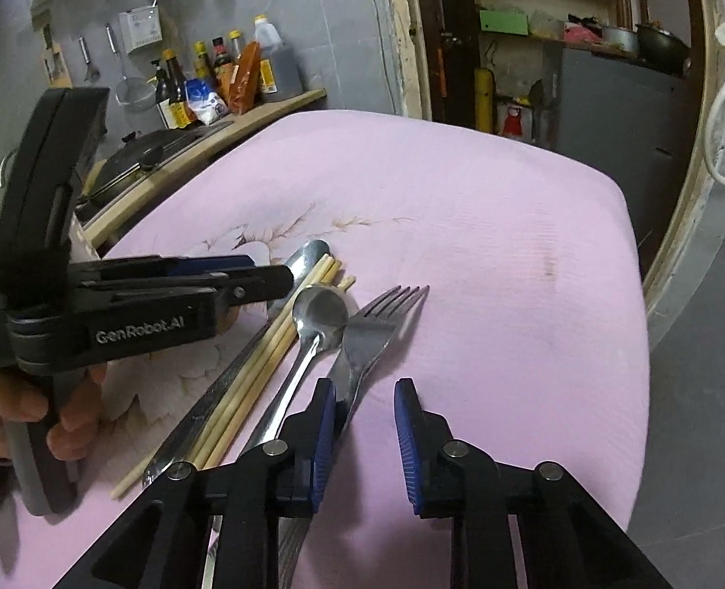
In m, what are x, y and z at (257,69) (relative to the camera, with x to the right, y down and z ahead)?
(-0.257, -0.557, 0.609)

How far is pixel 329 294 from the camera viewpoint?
159 mm

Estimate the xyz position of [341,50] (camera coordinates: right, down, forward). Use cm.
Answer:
(-5.0, -58.8, 59.9)

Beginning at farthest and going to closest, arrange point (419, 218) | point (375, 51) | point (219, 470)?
point (375, 51) → point (419, 218) → point (219, 470)

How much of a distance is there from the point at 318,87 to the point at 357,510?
0.87 meters

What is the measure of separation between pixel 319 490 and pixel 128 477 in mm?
127

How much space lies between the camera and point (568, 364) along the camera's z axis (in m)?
0.12

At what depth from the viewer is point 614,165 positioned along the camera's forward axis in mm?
730

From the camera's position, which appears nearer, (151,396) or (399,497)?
(399,497)

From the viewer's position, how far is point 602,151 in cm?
72.6

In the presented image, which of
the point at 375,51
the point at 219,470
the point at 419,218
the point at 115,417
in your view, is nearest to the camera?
the point at 219,470

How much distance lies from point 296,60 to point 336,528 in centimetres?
91.1

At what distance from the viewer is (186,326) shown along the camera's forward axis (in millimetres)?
100

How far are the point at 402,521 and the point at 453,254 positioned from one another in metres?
0.14

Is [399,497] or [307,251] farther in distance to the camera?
[307,251]

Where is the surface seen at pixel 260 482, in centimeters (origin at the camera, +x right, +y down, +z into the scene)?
(-2.4, 4.4, 6.3)

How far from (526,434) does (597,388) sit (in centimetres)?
4.2

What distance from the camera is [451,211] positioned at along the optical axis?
0.686ft

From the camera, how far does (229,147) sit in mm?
547

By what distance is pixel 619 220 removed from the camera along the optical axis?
7.39 inches

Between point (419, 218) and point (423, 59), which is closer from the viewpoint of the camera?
point (419, 218)

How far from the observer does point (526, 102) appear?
127.5cm

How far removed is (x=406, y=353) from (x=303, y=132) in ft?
1.11
